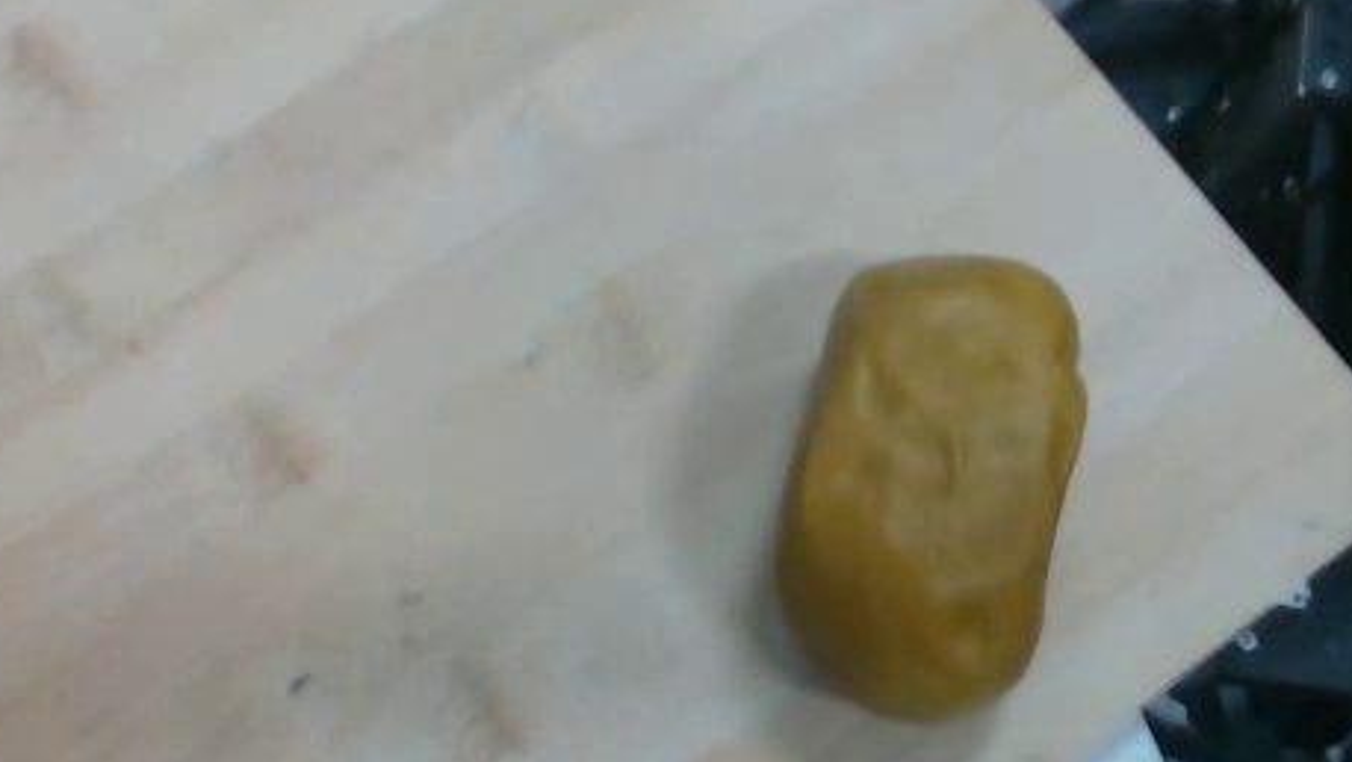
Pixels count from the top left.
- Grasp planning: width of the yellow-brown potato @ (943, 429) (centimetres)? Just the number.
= 4.9
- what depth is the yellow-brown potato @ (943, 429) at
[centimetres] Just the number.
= 32.9
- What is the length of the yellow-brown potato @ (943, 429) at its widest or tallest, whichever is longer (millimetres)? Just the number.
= 89
